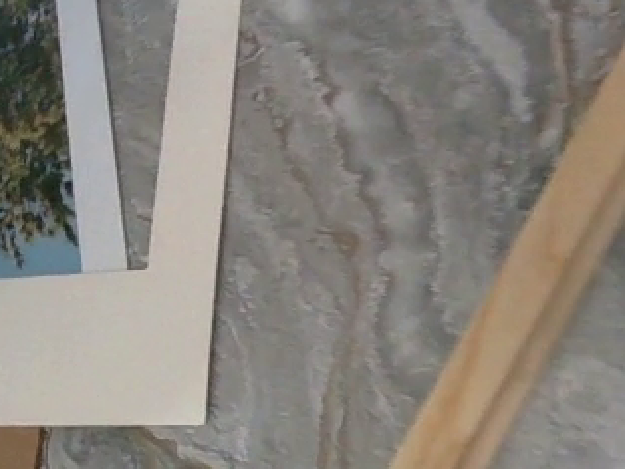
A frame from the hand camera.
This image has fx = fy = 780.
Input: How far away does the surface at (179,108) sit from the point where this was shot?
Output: 27.4 cm
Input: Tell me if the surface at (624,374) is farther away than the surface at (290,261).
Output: No
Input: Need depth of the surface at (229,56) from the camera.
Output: 27.5 cm
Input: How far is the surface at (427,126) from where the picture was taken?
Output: 24.1 cm
